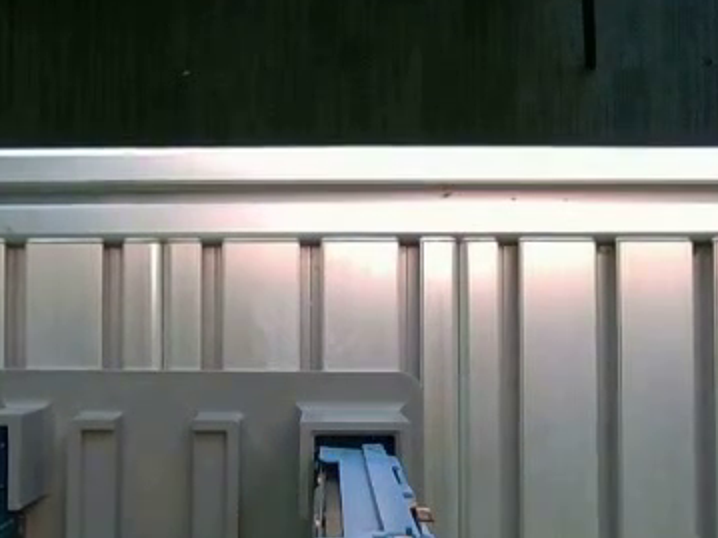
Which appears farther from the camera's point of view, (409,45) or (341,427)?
(409,45)

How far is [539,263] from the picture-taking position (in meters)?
0.32

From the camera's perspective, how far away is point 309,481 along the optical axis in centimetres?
28.1

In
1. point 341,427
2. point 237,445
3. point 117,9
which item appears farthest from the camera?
point 117,9

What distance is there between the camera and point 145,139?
1.14 meters

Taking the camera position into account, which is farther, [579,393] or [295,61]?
[295,61]

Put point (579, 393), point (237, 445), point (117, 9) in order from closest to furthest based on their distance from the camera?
point (237, 445) < point (579, 393) < point (117, 9)

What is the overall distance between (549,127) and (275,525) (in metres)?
0.97

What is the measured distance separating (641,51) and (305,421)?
1.08 m

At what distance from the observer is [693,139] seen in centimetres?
118.1

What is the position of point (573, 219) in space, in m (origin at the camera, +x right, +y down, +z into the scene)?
(0.087, -0.020, 0.325)

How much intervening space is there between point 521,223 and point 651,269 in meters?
0.06

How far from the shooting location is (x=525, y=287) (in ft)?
1.06

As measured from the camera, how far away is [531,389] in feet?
1.05

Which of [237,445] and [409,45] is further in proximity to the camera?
[409,45]

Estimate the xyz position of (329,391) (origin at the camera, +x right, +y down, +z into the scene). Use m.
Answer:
(-0.012, 0.048, 0.308)

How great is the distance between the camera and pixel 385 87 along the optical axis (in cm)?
116.2

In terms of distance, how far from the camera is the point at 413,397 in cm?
31.1

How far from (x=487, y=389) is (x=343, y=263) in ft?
0.25

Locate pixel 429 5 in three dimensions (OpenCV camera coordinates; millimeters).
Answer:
(102, -385, 1177)

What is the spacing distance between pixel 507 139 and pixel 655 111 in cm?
22.4

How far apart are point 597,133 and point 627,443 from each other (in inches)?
36.49

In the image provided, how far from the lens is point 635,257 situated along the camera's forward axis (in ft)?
1.07
